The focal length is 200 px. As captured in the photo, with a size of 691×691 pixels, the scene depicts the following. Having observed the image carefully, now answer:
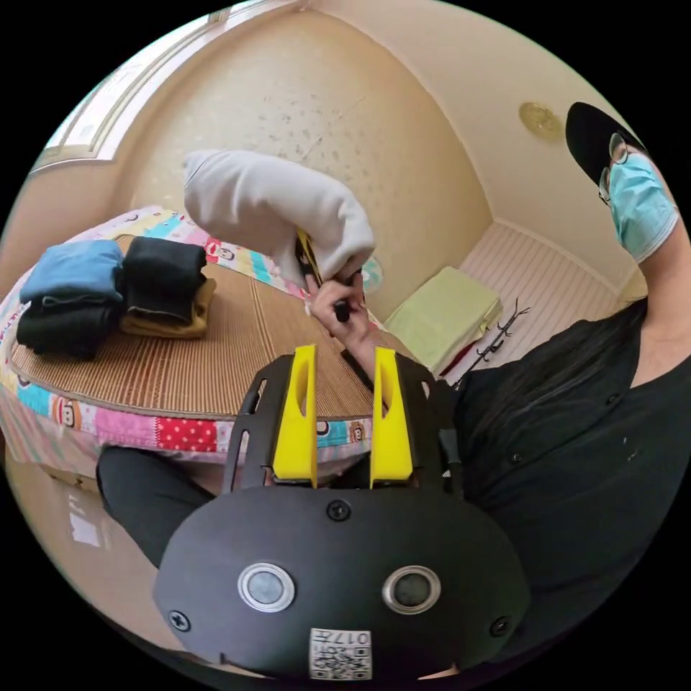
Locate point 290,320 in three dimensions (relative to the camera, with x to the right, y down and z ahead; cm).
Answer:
(-25.0, -13.9, 84.7)

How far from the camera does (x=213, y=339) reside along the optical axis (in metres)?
0.468

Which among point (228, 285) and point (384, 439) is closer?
point (384, 439)

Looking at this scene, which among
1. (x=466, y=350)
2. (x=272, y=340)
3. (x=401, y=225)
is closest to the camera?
(x=272, y=340)

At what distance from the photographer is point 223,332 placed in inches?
20.17

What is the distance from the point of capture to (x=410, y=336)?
8.609 feet

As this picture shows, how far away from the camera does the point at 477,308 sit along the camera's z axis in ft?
7.175

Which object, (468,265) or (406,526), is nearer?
(406,526)

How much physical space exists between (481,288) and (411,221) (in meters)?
1.235

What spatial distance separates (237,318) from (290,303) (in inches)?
16.60

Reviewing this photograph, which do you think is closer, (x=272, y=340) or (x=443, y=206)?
(x=272, y=340)

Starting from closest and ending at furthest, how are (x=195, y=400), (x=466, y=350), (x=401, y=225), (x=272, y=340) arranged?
(x=195, y=400)
(x=272, y=340)
(x=401, y=225)
(x=466, y=350)

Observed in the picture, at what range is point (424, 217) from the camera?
1.973 m

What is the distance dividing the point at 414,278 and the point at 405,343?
893 millimetres

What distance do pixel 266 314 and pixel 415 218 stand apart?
6.926ft

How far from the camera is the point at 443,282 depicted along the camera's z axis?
254.0 cm

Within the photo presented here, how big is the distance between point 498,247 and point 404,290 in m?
1.788

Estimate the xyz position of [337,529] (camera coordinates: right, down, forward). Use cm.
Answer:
(-0.3, 4.6, 4.1)

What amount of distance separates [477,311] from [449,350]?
1.994ft

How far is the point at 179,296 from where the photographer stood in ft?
1.155

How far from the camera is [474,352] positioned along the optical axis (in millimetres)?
2442

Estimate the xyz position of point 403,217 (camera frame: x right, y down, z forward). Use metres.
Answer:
(0.595, -1.474, 1.870)

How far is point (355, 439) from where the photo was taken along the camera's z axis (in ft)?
1.849
